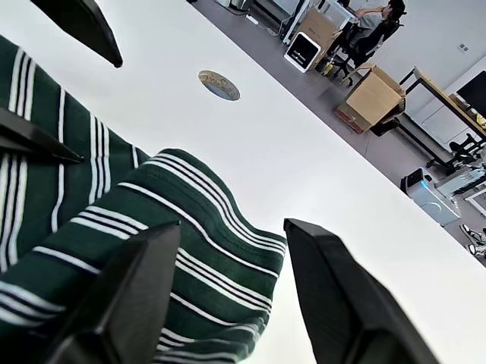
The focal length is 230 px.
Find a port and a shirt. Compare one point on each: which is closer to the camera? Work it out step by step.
Port: at (219, 84), depth ≈ 28.2 cm
Shirt: at (190, 213), depth ≈ 12.0 cm
Compare the depths: 12.0 < 28.2
Closer to the camera: shirt
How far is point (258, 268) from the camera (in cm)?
14.0
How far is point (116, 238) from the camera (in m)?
0.096
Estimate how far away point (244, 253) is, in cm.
14.0
